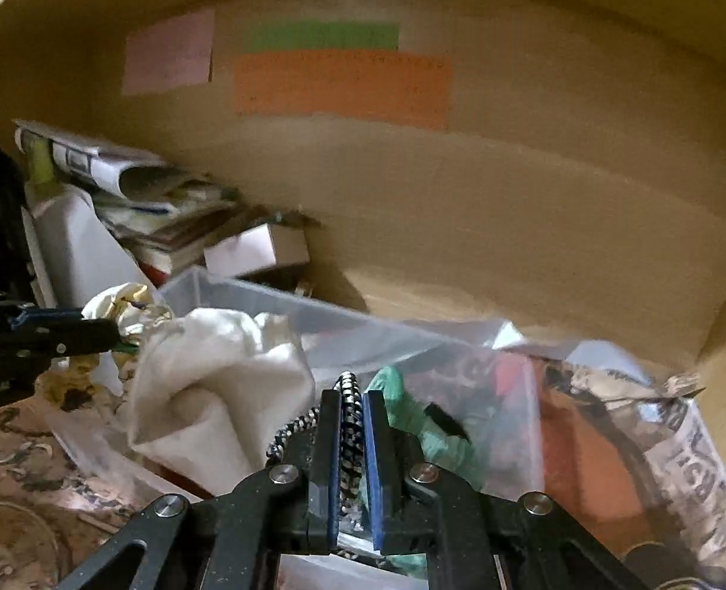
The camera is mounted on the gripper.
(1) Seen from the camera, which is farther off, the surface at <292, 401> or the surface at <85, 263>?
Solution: The more distant is the surface at <85, 263>.
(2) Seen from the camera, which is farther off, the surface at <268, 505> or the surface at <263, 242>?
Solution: The more distant is the surface at <263, 242>.
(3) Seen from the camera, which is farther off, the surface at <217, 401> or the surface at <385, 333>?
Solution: The more distant is the surface at <385, 333>.
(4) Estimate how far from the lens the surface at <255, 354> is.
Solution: Close to 6.3 in.
